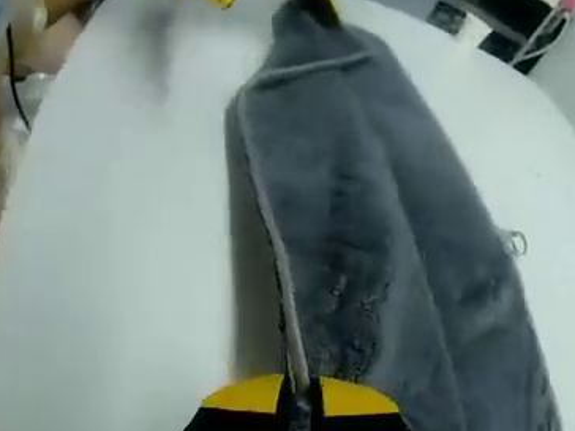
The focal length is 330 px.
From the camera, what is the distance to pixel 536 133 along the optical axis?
1.657ft

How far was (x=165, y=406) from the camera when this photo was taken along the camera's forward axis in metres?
0.132

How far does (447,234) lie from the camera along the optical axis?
0.247 metres

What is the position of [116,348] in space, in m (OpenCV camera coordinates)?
(-0.085, 0.065, 0.140)

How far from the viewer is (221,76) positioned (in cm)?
28.1

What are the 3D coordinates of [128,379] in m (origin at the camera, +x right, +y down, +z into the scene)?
(-0.076, 0.078, 0.134)

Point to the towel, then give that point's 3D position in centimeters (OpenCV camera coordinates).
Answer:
(398, 242), at (7.5, 1.8, 21.7)

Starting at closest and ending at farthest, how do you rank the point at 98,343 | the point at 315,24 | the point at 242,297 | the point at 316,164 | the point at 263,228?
the point at 98,343 → the point at 242,297 → the point at 263,228 → the point at 316,164 → the point at 315,24

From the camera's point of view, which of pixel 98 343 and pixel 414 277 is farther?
pixel 414 277

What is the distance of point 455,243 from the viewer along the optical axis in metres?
0.244

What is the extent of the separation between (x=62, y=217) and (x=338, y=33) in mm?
387

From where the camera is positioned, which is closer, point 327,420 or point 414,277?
point 327,420

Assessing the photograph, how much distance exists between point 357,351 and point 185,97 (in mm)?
225

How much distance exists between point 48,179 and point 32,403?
13.9cm

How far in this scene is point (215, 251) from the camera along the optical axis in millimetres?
186

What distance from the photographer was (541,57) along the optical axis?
1.857 meters

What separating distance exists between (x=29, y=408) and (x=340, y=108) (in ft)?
1.051

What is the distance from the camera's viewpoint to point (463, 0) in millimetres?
1748
